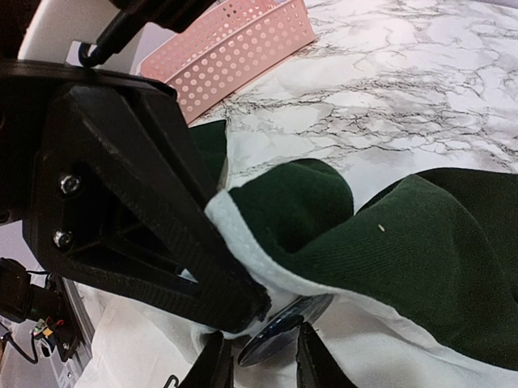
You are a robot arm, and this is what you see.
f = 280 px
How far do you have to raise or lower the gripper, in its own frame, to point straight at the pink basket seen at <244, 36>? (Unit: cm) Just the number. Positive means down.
-14.0
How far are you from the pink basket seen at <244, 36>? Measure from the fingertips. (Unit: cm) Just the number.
36.1
